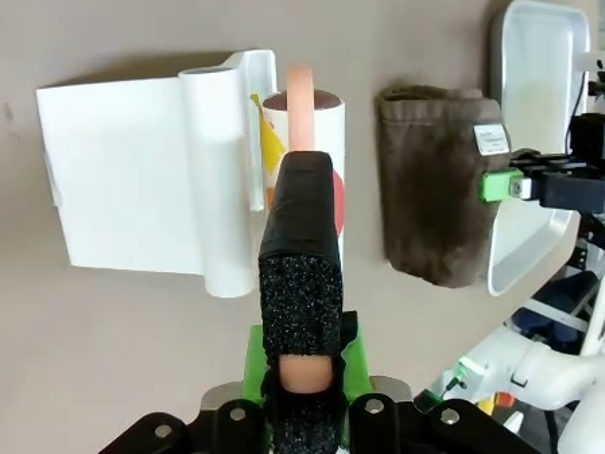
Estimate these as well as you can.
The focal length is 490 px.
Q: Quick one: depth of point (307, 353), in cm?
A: 11.3 centimeters
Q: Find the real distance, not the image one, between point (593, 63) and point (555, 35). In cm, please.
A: 25.8 centimeters
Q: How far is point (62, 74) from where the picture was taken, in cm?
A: 22.8 centimeters
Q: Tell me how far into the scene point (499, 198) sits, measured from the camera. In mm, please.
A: 372 millimeters
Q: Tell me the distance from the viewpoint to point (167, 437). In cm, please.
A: 9.1 centimeters
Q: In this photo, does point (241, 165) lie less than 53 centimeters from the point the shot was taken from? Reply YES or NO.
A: YES
